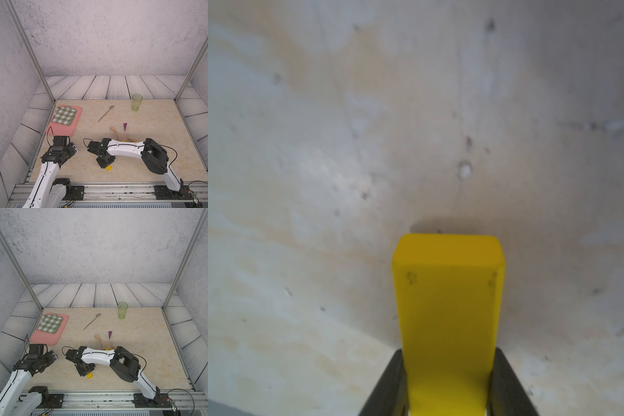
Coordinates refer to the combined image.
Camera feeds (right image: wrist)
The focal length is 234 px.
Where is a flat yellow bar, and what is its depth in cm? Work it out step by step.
Pixel: (447, 306)
Edges: (399, 324), (497, 324)
Span in pixels = 497 - 399 = 98 px
Real span ≈ 2.9 cm
Distance from the camera = focal length * real span / span in pixels = 234 * 2.9 / 98 = 6.9 cm
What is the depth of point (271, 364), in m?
0.100
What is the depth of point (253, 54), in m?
0.053
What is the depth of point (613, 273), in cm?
7.9
